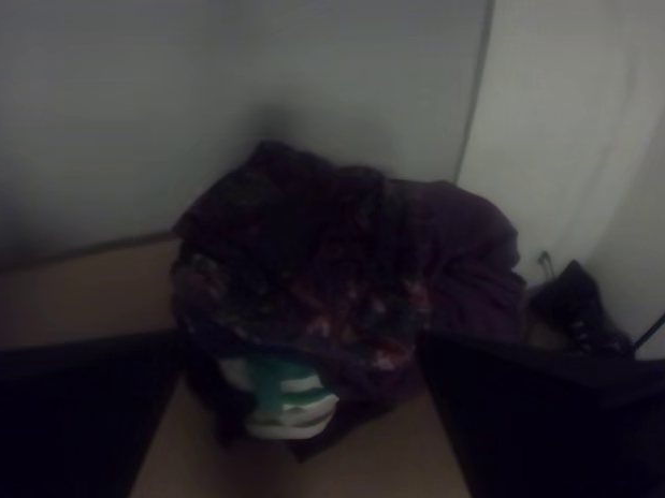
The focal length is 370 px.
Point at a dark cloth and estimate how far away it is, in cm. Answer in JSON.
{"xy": [338, 258], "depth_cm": 25.7}
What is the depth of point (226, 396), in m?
0.358
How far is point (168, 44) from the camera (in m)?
0.492
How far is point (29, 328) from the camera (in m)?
0.483
